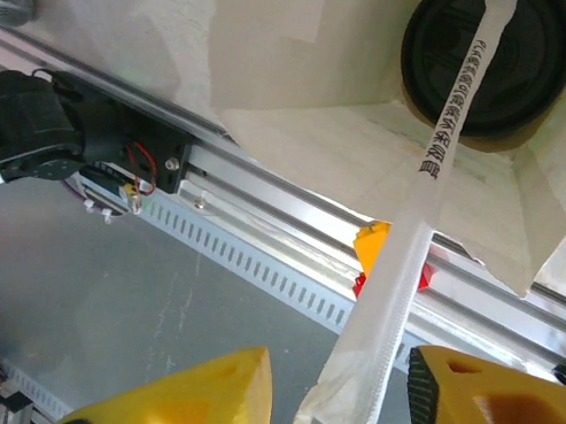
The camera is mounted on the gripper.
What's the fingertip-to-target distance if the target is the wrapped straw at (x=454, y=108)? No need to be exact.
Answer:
The gap is 11 centimetres.
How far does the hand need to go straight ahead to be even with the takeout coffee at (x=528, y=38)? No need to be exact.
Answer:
17 centimetres in the pointing direction.
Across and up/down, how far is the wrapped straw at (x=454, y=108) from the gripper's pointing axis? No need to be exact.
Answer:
To line the gripper up with the wrapped straw at (x=454, y=108) in its own frame, it should move 4 centimetres to the right and 3 centimetres up.
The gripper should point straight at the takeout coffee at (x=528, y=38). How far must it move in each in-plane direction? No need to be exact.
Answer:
Shift 9 centimetres to the right and 5 centimetres up.
